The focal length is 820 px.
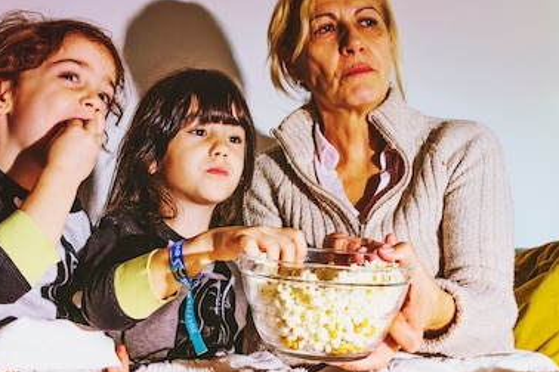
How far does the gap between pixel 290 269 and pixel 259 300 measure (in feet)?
0.17

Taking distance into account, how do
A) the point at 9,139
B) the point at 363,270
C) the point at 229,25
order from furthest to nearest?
the point at 229,25 → the point at 9,139 → the point at 363,270

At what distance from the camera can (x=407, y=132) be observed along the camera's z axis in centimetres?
136

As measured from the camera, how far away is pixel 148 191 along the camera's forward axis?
49.8 inches

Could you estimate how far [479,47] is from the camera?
1531 millimetres

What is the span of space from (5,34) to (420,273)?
711mm

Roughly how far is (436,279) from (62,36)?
0.66 metres

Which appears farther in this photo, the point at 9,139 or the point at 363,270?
the point at 9,139

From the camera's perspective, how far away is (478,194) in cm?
128

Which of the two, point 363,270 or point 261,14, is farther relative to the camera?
point 261,14

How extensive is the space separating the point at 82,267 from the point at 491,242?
62 cm

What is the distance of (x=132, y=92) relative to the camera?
129cm

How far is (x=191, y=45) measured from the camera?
1.35 metres

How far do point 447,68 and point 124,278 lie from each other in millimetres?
724

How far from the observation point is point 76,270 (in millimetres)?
1187

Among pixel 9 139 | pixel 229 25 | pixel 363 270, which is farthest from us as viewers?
pixel 229 25

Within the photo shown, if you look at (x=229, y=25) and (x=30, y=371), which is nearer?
(x=30, y=371)

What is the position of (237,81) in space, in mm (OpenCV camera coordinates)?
(-71, -175, 1375)

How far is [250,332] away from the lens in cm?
127

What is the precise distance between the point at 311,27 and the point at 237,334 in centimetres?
52

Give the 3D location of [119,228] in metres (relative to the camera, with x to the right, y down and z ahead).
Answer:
(-0.24, 0.06, 1.23)

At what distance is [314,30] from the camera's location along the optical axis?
4.48ft

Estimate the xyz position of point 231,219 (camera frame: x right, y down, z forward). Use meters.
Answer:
(-0.08, 0.05, 1.30)
